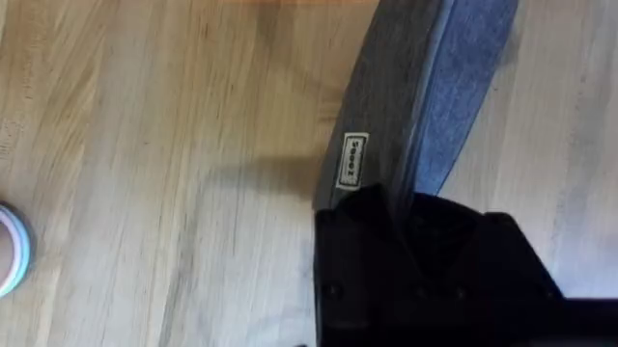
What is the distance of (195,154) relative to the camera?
0.917 feet

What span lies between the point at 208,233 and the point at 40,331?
16.1 cm

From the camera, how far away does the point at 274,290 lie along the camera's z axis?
0.892 feet

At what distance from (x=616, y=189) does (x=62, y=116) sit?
42.9 cm

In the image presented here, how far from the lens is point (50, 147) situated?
0.948ft

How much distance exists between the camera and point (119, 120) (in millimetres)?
285

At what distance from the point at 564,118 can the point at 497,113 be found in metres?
0.047

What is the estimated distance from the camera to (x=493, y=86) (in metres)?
0.262

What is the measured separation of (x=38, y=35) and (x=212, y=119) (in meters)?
0.166

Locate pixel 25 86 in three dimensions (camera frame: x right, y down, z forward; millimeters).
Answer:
(-233, -76, 292)

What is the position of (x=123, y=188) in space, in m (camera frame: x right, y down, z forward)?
(-0.147, 0.009, 0.283)

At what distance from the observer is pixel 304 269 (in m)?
0.270

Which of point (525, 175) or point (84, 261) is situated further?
point (84, 261)

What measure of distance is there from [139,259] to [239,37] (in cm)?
19.5

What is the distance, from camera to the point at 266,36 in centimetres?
27.7

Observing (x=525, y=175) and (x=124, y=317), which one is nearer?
(x=525, y=175)

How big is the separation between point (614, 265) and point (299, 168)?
0.777ft

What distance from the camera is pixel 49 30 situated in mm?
292

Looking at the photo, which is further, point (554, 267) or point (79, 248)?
point (79, 248)

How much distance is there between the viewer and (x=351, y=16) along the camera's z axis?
0.892 feet

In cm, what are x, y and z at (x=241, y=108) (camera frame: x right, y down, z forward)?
(-5.1, -5.4, 27.7)
